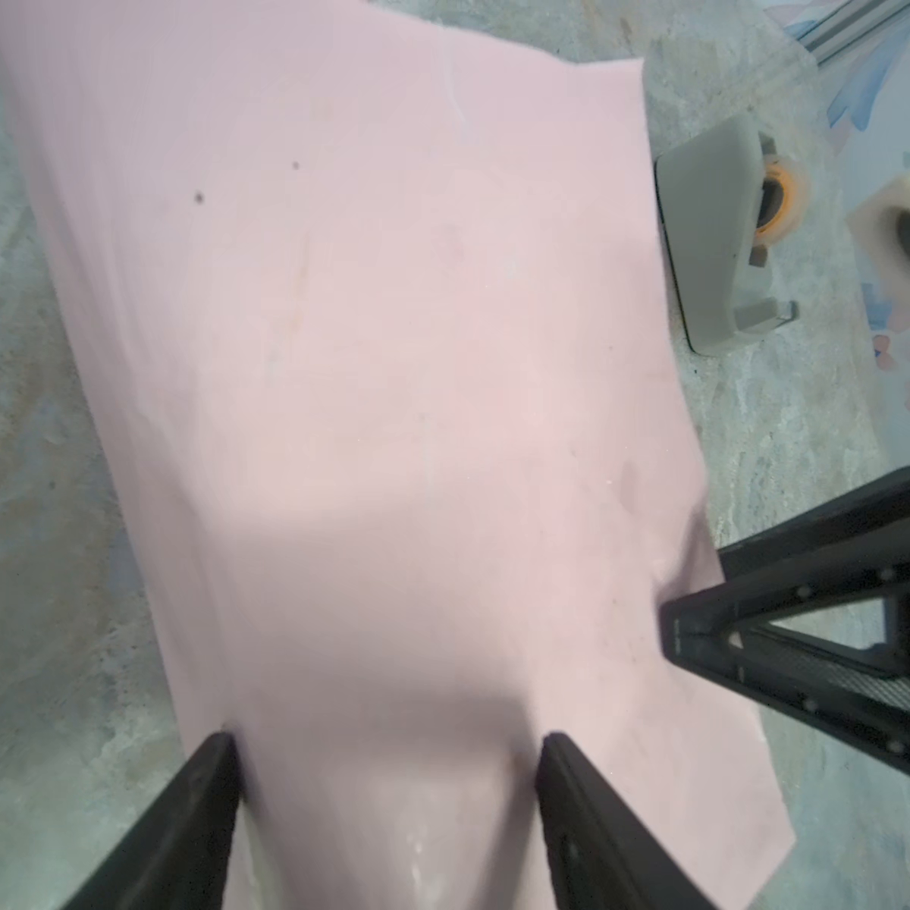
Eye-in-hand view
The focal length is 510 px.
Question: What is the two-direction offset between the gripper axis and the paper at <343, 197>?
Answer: 7 mm left and 87 mm up to line up with the paper at <343, 197>.

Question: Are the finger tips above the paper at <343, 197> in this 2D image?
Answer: No.

